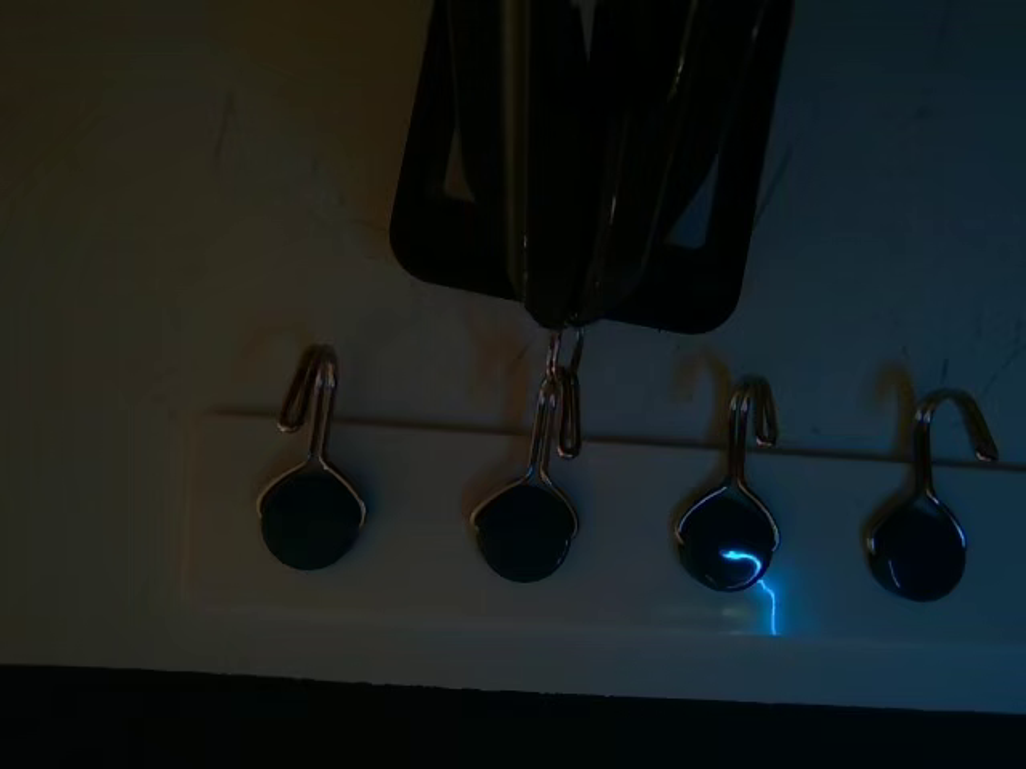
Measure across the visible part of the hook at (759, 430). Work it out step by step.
True size ≈ 1.0 cm
Opposite edges: (728, 430), (778, 430)
Apparent size = 778 − 728 = 50 px
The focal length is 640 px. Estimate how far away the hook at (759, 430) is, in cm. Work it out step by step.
Distance from the camera = focal length × true size ÷ apparent size = 640 × 1.0 ÷ 50 = 12.8 cm
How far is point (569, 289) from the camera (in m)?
0.090
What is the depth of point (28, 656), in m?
0.127
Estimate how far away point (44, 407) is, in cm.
12.3
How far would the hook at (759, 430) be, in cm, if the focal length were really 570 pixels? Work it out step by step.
Distance from the camera = focal length × true size ÷ apparent size = 570 × 1.0 ÷ 50 = 11.4 cm
